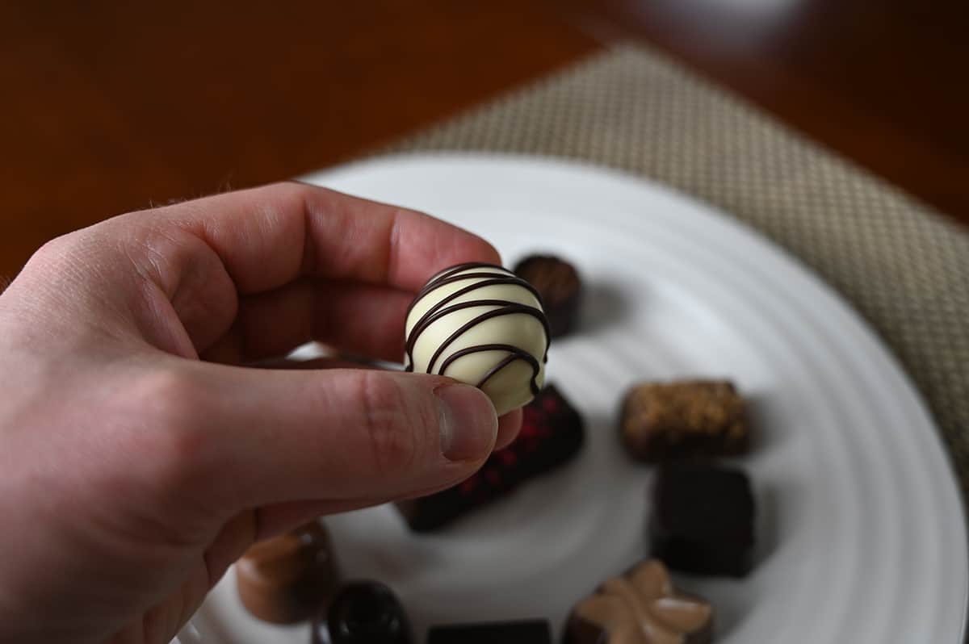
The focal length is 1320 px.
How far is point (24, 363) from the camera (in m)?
0.198
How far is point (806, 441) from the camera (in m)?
0.283
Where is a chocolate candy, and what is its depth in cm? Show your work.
Position in the image: (508, 464)
Opposite edges: (411, 528), (577, 411)
Span in pixels = √((577 − 411)² + (528 − 411)²) = 203 px
True span ≈ 4.2 cm
Depth = focal length × true span ÷ span in pixels = 1320 × 4.2 ÷ 203 = 27.3 cm
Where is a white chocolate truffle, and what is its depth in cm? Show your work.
Position in the image: (480, 333)
Opposite edges: (421, 290), (543, 378)
Span in pixels = √((543 − 421)² + (378 − 290)²) = 150 px
True span ≈ 2.6 cm
Depth = focal length × true span ÷ span in pixels = 1320 × 2.6 ÷ 150 = 22.9 cm
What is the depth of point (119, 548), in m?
0.196
